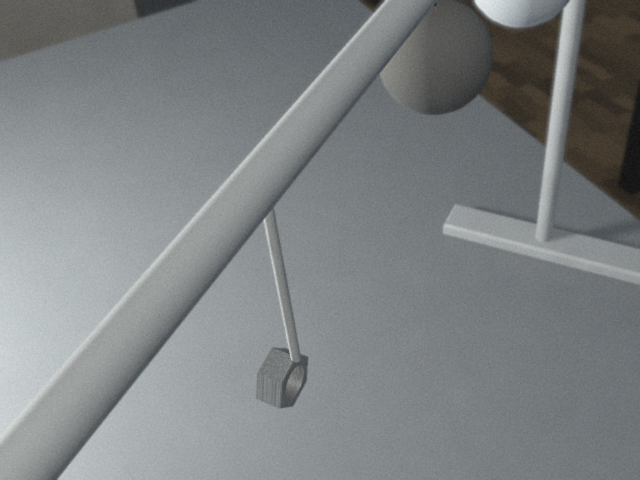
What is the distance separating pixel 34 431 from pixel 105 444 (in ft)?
1.436

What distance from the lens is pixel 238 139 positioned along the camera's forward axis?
2.604 feet

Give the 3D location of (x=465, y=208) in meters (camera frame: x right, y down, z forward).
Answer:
(0.123, -0.027, 0.667)

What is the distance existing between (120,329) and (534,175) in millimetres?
611

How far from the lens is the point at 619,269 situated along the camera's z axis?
60.1 cm

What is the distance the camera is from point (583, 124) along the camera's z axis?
2.151 m

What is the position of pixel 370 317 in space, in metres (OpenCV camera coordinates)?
(0.039, 0.060, 0.605)

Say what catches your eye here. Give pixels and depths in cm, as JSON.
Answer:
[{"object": "ball", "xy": [441, 61], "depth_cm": 25.5}]

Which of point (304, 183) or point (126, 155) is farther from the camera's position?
point (126, 155)

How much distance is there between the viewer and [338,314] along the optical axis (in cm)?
61.1

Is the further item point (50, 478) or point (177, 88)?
point (177, 88)

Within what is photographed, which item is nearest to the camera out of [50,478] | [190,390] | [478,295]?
[50,478]

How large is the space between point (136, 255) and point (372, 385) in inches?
9.80

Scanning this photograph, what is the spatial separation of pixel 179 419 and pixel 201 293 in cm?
41.5

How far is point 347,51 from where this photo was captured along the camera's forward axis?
8.39 inches

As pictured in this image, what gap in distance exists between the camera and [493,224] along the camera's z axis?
65.0 cm

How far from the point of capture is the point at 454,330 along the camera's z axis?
1.929 ft

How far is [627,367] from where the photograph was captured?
54.9 centimetres
